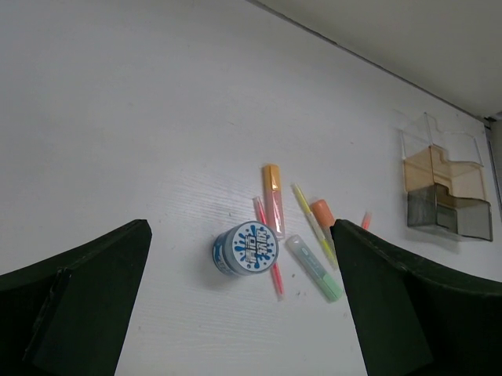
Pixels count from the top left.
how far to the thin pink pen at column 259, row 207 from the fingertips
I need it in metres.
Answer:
0.308 meters.
